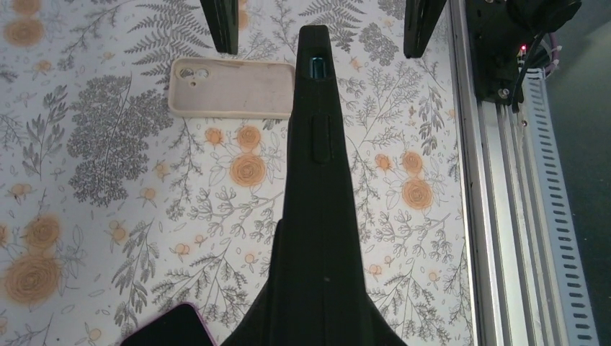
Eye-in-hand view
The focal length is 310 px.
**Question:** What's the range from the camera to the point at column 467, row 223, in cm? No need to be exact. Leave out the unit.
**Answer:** 38

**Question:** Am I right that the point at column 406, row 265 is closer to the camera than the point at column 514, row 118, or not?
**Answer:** yes

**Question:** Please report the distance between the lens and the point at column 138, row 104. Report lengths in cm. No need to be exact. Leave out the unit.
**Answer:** 35

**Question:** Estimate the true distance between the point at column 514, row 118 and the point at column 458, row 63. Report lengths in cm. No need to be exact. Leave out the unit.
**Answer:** 11

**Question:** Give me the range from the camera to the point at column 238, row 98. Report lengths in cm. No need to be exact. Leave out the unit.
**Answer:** 37

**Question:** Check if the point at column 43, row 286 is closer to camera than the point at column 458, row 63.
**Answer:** yes

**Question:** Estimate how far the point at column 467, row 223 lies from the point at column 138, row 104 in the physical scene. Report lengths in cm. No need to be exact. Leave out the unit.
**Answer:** 41

